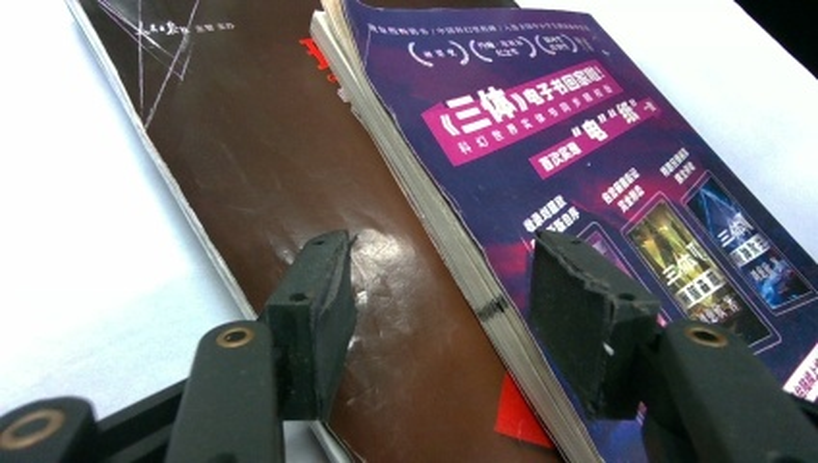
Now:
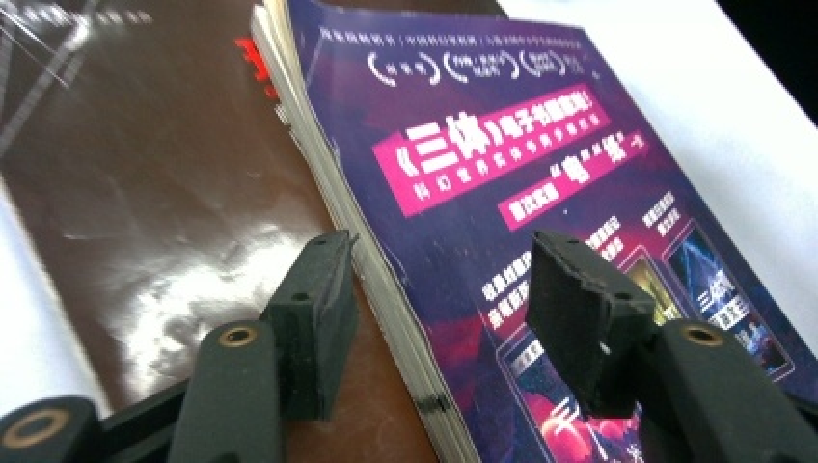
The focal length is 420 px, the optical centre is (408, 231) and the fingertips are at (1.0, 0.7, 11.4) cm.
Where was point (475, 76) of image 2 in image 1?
[498, 57]
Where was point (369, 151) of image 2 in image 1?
[419, 117]
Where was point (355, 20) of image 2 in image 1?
[394, 16]
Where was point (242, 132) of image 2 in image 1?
[313, 109]
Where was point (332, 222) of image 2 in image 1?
[392, 176]
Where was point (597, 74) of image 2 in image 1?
[606, 51]
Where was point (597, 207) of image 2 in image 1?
[617, 160]
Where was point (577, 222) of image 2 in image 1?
[600, 173]
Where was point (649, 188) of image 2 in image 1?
[663, 144]
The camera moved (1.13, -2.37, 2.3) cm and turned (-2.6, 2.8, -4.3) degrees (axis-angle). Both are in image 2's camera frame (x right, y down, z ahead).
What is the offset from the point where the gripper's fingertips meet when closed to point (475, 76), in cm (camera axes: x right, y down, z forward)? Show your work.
Same point in image 1: (498, 57)
Lens distortion: small
With the camera's turn undone = (498, 57) rotated by (2.6, -2.8, 4.3) degrees = (492, 43)
Parallax in y = 43 − 76 = -33 px
Pixels from centre = 43 − 231 = -188 px
Depth = (focal length × move down − pixels from centre × move ahead) / parallax = (420 × (-2.37) − (-188) × 2.3) / (-33) = (-995.4 − (-432.4)) / (-33) = -563 / (-33) = 17.1 cm
Right of the camera = (x − centre x) × depth / focal length = (475 − 408) × 17.1 / 420 = 2.7 cm
Down from the camera = (y − centre y) × depth / focal length = (76 − 231) × 17.1 / 420 = -6.3 cm
Offset = (right, down, depth) − fingertips = (2.7, -6.3, 17.1) − (1.0, 0.7, 11.4) = (1.7, -7.0, 5.7) cm
Would closing now pinch that exact spot? no
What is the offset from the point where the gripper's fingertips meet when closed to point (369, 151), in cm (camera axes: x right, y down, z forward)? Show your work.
Same point in image 1: (419, 117)
Lens distortion: small
With the camera's turn undone = (419, 117) rotated by (2.6, -2.8, 4.3) degrees = (408, 97)
Parallax in y = 97 − 151 = -54 px
Pixels from centre = 97 − 231 = -134 px
Depth = (focal length × move down − pixels from centre × move ahead) / parallax = (420 × (-2.37) − (-134) × 2.3) / (-54) = (-995.4 − (-308.2)) / (-54) = -687.2 / (-54) = 12.7 cm
Right of the camera = (x − centre x) × depth / focal length = (369 − 408) × 12.7 / 420 = -1.2 cm
Down from the camera = (y − centre y) × depth / focal length = (151 − 231) × 12.7 / 420 = -2.4 cm
Offset = (right, down, depth) − fingertips = (-1.2, -2.4, 12.7) − (1.0, 0.7, 11.4) = (-2.2, -3.1, 1.3) cm
Would closing now pinch that exact spot? no
